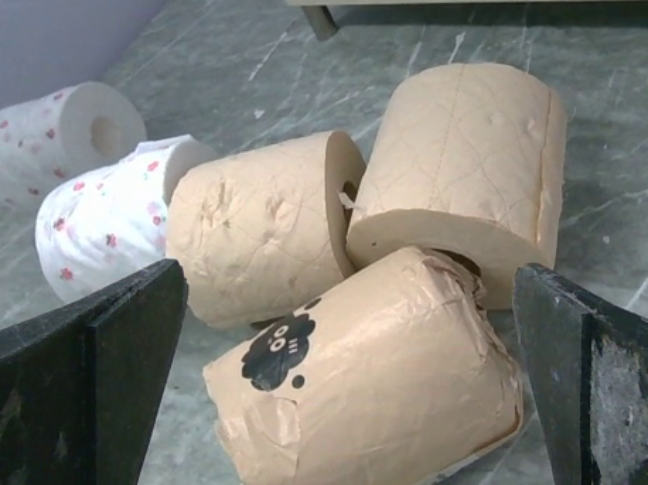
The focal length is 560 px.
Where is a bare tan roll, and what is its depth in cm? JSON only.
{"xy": [464, 176], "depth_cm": 27.7}
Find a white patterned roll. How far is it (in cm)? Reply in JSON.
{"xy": [40, 143], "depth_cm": 48.9}
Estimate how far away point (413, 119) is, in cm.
31.2
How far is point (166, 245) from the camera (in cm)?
35.8
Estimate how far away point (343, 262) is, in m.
0.31
